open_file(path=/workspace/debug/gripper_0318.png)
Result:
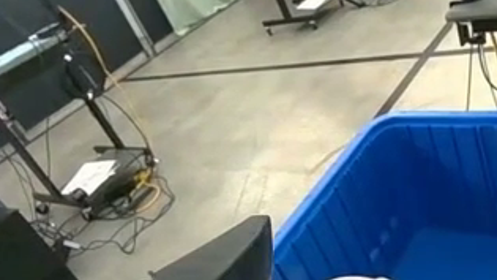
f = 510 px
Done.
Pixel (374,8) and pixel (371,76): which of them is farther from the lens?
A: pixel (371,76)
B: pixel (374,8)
B
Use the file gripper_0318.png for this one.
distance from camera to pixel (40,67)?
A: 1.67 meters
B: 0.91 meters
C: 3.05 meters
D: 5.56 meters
C
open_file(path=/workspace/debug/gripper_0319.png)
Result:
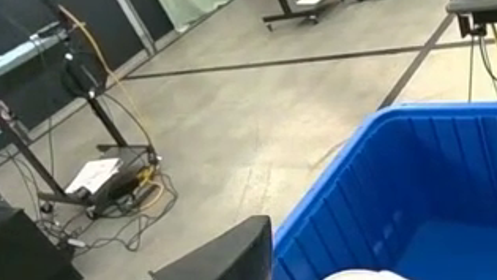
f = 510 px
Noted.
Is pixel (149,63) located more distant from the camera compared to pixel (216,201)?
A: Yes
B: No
A
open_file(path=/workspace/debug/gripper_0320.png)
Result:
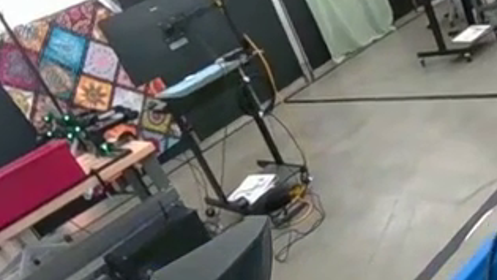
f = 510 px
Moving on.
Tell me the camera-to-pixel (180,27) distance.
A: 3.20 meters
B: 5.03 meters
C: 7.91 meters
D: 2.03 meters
A
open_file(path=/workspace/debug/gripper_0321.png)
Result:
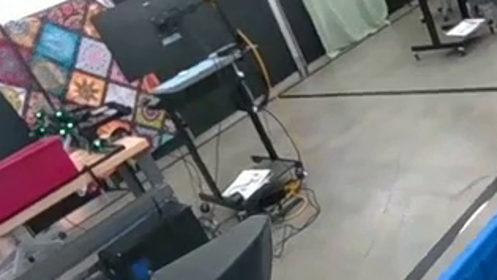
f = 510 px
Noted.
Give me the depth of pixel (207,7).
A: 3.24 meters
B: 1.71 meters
A
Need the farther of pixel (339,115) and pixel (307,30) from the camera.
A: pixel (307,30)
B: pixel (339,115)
A
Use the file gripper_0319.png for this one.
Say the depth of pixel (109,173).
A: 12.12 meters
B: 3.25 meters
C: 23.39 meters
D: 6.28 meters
B
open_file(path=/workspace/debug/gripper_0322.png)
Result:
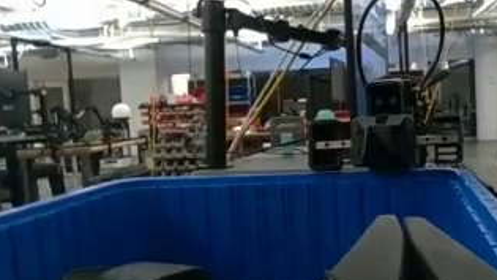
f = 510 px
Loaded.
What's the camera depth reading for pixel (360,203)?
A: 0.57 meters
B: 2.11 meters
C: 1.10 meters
A
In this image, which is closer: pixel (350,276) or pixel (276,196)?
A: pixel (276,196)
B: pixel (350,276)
B
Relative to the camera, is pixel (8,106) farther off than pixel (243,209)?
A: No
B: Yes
B
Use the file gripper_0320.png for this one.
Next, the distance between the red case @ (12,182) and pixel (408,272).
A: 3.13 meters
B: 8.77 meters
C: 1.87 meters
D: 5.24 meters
C
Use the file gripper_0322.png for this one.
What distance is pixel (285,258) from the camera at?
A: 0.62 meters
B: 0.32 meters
A
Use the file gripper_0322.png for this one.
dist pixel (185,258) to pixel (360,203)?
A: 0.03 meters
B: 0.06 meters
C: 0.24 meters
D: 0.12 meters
C
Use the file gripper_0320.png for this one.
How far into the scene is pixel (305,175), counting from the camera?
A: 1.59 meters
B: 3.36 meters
B
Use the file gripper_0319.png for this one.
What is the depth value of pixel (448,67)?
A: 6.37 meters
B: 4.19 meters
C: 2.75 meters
C
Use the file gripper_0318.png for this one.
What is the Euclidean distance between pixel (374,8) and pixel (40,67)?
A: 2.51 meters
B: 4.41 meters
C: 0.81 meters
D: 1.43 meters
A
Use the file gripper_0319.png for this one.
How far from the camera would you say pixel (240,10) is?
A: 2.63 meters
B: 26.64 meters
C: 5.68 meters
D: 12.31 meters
C
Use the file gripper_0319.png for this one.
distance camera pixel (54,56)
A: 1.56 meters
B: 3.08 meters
B
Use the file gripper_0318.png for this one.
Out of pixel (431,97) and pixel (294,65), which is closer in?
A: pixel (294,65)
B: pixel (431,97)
B
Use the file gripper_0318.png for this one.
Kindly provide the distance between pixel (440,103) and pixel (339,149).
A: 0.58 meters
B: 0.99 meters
A
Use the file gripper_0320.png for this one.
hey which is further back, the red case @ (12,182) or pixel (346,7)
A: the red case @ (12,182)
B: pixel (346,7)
B
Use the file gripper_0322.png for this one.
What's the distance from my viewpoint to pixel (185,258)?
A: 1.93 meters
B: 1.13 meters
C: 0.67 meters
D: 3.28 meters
C
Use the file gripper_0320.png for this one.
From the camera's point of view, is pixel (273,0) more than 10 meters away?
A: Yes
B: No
B
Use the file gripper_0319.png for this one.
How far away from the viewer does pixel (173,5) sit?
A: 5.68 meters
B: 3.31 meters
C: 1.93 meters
A
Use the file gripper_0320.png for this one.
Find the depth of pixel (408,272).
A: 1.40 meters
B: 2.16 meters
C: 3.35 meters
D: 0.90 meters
B
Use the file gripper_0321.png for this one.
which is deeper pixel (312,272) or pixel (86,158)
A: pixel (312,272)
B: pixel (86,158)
B
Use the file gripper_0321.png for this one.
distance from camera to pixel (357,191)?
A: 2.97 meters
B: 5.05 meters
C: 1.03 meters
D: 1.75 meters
A
